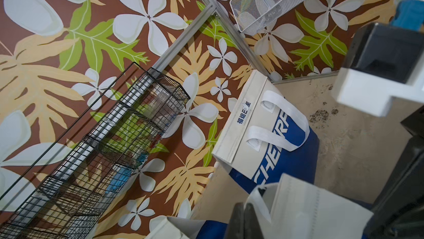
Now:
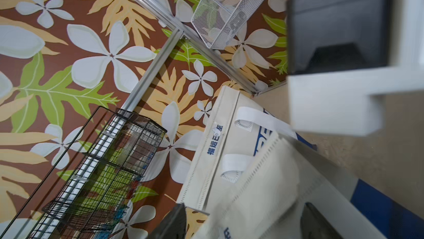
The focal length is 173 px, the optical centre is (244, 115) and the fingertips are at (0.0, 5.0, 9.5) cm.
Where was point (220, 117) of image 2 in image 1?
[249, 95]
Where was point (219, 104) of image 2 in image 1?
[249, 84]
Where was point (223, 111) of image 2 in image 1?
[252, 91]
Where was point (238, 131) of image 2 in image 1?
[262, 110]
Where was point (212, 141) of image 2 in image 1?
[242, 113]
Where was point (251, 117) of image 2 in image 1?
[275, 100]
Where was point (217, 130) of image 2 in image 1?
[245, 105]
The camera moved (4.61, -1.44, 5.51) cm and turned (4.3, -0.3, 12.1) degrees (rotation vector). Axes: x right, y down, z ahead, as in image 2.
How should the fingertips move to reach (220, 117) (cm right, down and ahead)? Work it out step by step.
Same point in image 1: (249, 95)
Lens distortion: small
Corrected for the turn = (249, 95) rotated by (-4.3, 0.3, -12.1) degrees = (247, 107)
Disparity in x = 247 - 220 = 27 px
Pixels from centre = 247 - 244 = 3 px
Depth = (focal length * move right - pixels from centre * move ahead) / disparity = (173 * 4.61 - 3 * 5.51) / 27 = (797.53 - 16.53) / 27 = 781 / 27 = 28.9 cm
Right of the camera = (x - centre x) * depth / focal length = (220 - 244) * 28.9 / 173 = -4.0 cm
Down from the camera = (y - centre y) * depth / focal length = (117 - 115) * 28.9 / 173 = 0.3 cm
From the fingertips = (right, down, depth) - fingertips = (-4.0, 0.3, 28.9) - (0.0, 5.0, 9.5) = (-4.0, -4.7, 19.4) cm
Is that point where the fingertips would close? no
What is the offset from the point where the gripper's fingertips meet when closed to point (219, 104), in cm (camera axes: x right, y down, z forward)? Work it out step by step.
Same point in image 1: (249, 84)
Lens distortion: small
Corrected for the turn = (249, 84) rotated by (-4.3, 0.3, -12.1) degrees = (245, 97)
Disparity in x = 245 - 219 = 26 px
Pixels from centre = 245 - 244 = 1 px
Depth = (focal length * move right - pixels from centre * move ahead) / disparity = (173 * 4.61 - 1 * 5.51) / 26 = (797.53 - 5.51) / 26 = 792.02 / 26 = 30.5 cm
Right of the camera ≈ -4.5 cm
Down from the camera ≈ -1.7 cm
From the fingertips = (right, down, depth) - fingertips = (-4.5, -1.7, 30.5) - (0.0, 5.0, 9.5) = (-4.5, -6.7, 21.0) cm
Is that point where the fingertips would close? no
